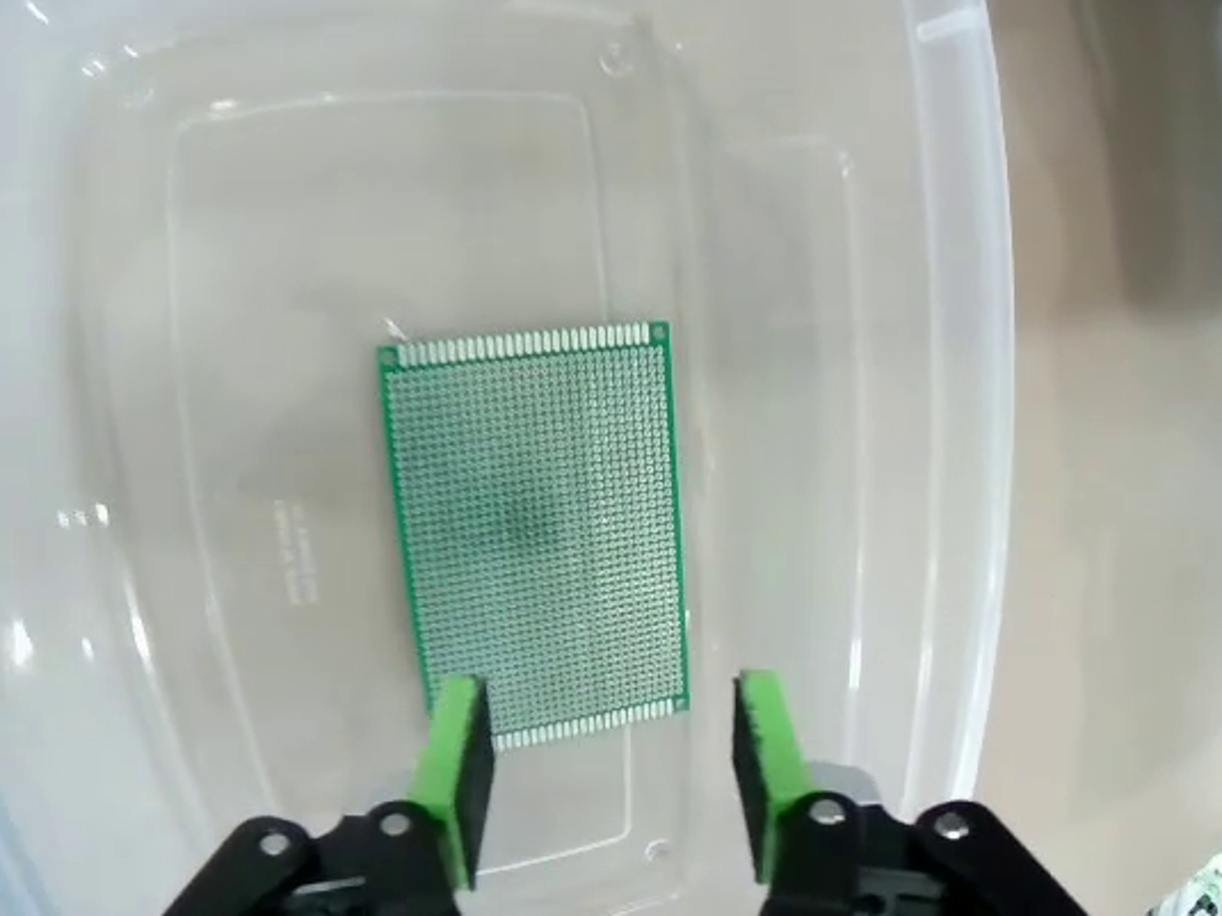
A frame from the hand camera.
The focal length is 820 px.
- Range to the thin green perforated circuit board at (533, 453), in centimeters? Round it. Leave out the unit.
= 22
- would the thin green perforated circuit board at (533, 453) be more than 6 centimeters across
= yes
